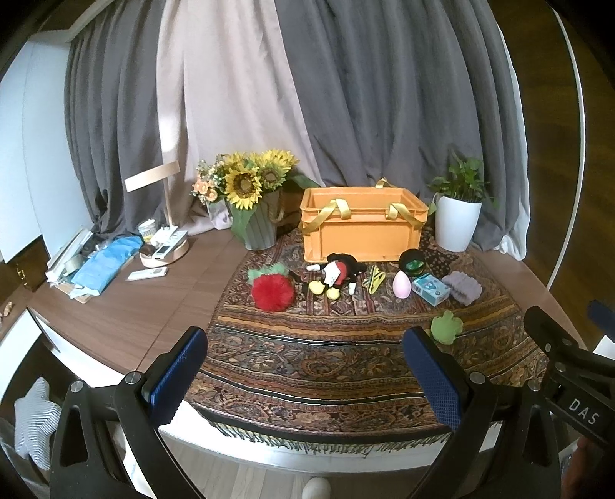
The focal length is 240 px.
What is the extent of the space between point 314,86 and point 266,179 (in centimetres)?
33.9

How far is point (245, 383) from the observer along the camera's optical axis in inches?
12.05

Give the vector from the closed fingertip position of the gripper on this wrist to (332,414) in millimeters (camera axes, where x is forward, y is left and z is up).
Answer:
(130, -36, -166)

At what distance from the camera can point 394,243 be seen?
21.15 inches

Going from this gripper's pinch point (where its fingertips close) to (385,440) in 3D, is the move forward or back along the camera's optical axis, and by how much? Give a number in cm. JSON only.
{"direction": "forward", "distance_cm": 8.8}

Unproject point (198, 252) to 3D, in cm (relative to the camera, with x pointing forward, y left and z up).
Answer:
(68.8, 33.0, 2.5)

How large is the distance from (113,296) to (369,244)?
2.335 feet

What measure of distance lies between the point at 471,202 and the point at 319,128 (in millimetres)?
482

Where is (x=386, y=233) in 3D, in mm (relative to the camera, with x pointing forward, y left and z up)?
(525, -190, 62)

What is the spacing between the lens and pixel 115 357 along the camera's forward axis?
0.333m

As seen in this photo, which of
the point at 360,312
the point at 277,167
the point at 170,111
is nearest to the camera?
the point at 360,312

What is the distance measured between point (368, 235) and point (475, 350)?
1.121 feet

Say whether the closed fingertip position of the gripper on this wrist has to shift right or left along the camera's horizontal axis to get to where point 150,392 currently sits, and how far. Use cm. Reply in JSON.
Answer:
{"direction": "left", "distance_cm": 5.2}

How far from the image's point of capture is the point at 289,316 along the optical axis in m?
0.428

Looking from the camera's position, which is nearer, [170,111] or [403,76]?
[403,76]

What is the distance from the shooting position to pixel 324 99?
0.550m

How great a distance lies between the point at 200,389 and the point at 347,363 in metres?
0.227

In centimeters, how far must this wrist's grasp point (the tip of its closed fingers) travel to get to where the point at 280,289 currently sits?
29.6

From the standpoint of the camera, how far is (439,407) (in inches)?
2.54

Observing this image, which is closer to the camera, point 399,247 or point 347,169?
point 399,247

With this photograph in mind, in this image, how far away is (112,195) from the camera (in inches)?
29.13

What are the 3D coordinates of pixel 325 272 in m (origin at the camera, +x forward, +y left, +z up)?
(0.438, -0.039, -0.022)

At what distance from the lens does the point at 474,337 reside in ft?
1.074

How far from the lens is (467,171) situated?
18.00 inches

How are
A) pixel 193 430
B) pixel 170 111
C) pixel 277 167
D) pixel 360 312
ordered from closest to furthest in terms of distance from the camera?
pixel 193 430 < pixel 360 312 < pixel 277 167 < pixel 170 111

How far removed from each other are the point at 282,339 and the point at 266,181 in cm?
33.9

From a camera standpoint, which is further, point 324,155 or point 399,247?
point 324,155
